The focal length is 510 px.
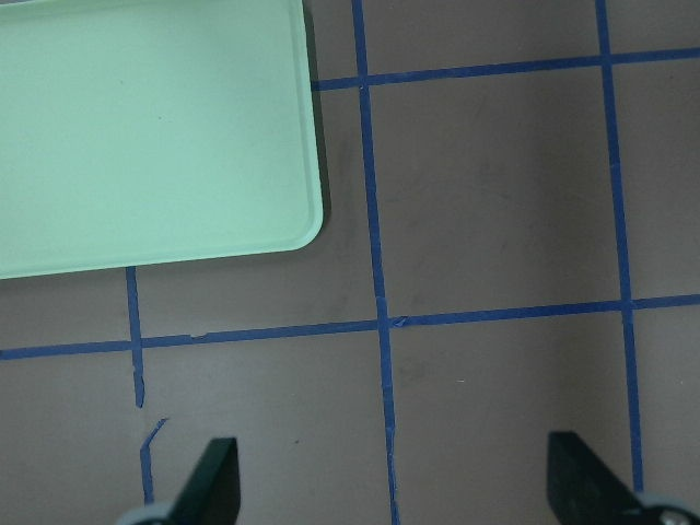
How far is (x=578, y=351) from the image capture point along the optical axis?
494 millimetres

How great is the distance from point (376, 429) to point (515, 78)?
0.366 metres

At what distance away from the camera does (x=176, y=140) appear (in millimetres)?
492

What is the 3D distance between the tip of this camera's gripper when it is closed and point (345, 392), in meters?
0.345

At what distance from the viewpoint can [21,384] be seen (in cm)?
50.0

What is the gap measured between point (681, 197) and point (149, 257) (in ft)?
1.703

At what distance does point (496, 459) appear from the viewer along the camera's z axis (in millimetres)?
498

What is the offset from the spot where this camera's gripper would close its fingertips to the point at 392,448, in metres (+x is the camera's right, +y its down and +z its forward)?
(0.028, 0.124, 0.339)

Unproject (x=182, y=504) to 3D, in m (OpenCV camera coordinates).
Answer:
(-0.037, 0.053, 0.111)

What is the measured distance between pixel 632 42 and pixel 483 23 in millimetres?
144

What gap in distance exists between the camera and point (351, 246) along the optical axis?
494 mm

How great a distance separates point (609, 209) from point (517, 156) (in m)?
0.102

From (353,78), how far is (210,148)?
0.505ft

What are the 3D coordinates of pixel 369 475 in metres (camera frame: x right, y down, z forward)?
(0.017, 0.208, 0.500)

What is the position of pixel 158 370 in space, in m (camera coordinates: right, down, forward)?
(-0.190, 0.104, 0.499)

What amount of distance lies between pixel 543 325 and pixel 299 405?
0.251 m

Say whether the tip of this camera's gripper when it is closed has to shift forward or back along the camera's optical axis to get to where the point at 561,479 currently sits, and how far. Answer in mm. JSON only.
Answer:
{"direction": "back", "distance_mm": 24}

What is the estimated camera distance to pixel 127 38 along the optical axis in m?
0.490

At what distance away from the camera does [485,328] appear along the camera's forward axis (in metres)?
0.495

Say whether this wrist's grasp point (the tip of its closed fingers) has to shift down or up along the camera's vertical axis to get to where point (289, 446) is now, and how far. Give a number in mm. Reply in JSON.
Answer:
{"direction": "down", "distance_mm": 122}

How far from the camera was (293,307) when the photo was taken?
496mm

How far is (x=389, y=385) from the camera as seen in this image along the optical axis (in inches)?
19.59
